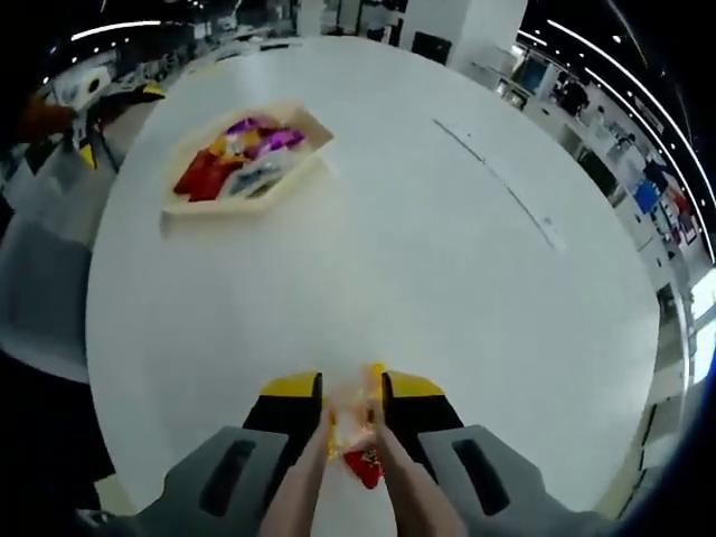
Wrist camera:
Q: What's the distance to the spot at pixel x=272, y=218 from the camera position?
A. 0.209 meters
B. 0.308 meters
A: A
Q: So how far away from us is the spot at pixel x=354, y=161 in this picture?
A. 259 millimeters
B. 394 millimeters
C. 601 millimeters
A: A
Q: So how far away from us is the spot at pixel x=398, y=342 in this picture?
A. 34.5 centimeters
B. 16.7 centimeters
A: B
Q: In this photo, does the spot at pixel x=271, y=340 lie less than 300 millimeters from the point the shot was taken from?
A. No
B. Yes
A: B
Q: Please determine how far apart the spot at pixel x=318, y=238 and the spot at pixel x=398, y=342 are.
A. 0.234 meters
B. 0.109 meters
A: B
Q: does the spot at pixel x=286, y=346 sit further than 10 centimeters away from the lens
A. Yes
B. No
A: A
